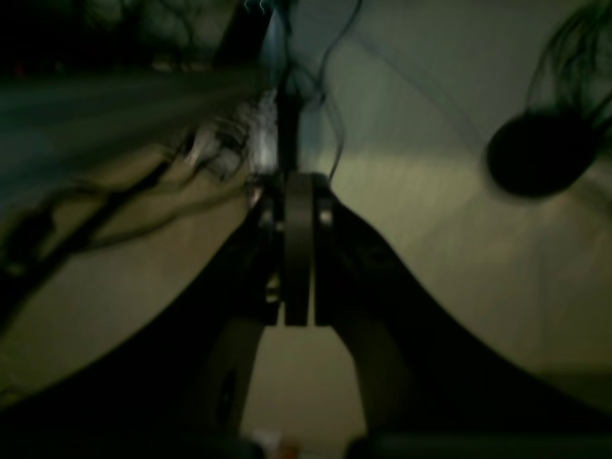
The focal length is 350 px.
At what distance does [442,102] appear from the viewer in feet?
0.719

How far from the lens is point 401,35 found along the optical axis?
207 mm

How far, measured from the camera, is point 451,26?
202mm

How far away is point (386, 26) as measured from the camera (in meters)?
0.206

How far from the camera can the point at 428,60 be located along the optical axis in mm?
211

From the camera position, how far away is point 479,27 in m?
0.201
